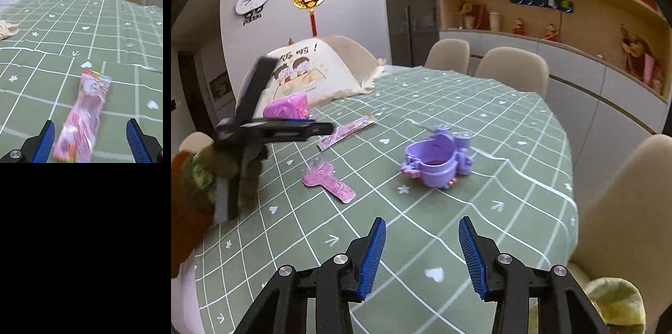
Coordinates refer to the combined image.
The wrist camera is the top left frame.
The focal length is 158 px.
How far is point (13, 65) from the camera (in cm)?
22.2
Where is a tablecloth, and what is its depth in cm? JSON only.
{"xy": [143, 50], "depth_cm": 27.4}
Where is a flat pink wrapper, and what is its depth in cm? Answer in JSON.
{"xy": [82, 119], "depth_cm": 15.7}
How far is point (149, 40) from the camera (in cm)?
30.5
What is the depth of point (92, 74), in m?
0.201
